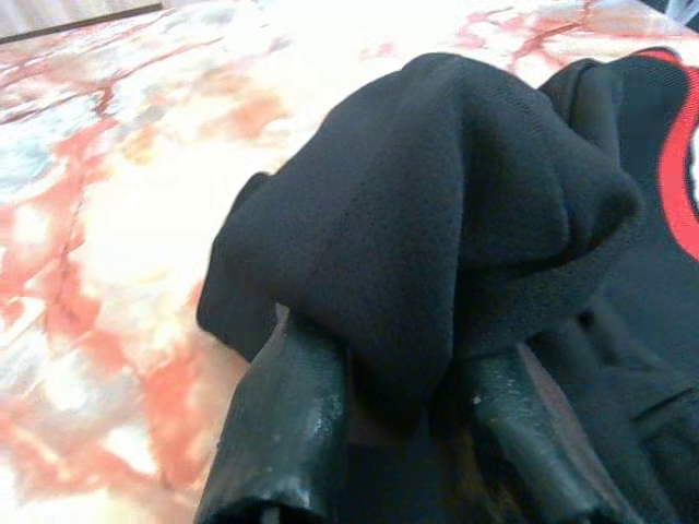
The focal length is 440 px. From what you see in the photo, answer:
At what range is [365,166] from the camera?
6.9 centimetres

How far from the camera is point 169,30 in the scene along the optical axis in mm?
498

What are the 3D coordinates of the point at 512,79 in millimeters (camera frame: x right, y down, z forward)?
(26, -31, 72)

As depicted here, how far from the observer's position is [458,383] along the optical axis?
62mm

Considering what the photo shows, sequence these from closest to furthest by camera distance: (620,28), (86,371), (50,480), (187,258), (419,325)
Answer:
(419,325), (50,480), (86,371), (187,258), (620,28)

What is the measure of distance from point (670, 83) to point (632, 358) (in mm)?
121

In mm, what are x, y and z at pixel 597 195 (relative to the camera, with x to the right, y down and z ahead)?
(38, -11, 68)

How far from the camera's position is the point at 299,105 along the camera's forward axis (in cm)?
32.2

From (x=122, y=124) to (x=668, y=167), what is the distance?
35.6 cm

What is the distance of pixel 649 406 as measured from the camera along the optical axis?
11.6 centimetres

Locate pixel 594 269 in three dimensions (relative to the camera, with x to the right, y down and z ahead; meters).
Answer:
(0.037, 0.000, 0.068)

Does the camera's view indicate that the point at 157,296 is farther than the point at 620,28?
No

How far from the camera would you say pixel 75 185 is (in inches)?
11.40

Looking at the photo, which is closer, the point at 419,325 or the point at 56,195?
the point at 419,325

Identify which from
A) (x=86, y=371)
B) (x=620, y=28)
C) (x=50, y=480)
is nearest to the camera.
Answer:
(x=50, y=480)

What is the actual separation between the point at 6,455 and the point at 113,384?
4.2 cm

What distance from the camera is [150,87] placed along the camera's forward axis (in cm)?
38.4

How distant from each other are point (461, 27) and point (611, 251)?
1.297 ft

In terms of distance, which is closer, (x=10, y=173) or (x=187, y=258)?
(x=187, y=258)

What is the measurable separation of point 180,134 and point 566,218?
0.308 m

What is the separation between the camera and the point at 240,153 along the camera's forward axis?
0.286m

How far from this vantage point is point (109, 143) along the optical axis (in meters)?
0.321

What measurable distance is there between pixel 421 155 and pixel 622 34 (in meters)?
0.388
